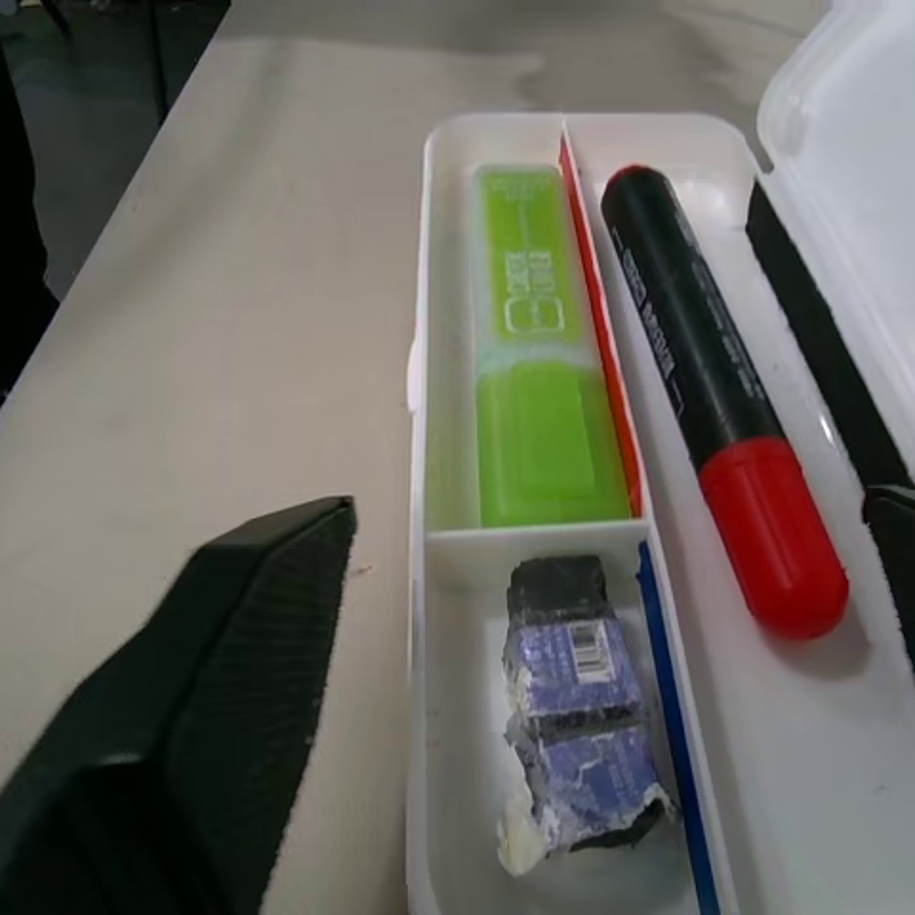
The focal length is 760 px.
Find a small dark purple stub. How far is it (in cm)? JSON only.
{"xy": [572, 761], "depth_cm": 9.7}
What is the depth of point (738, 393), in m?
0.140
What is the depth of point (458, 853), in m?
0.107
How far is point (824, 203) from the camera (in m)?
0.187
